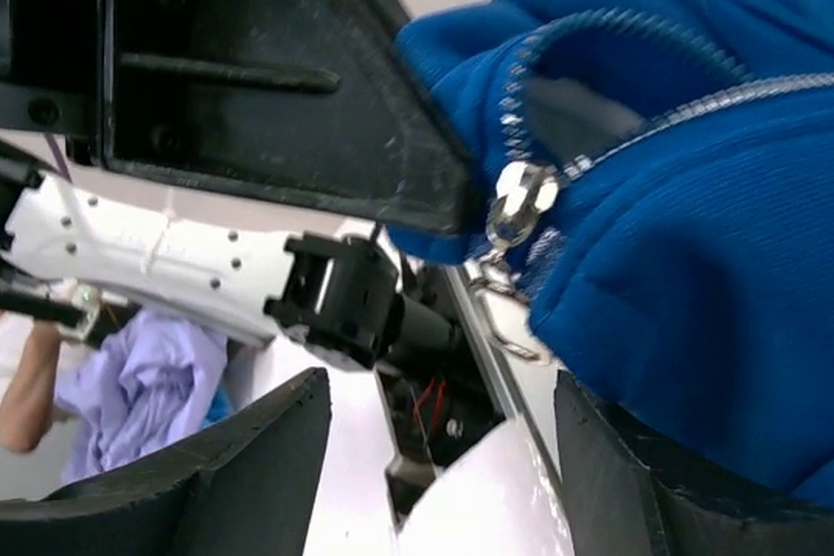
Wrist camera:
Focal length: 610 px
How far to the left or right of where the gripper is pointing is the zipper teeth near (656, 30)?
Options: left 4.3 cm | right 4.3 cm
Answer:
right 4.3 cm
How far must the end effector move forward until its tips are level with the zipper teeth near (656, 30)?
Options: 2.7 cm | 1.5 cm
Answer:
2.7 cm
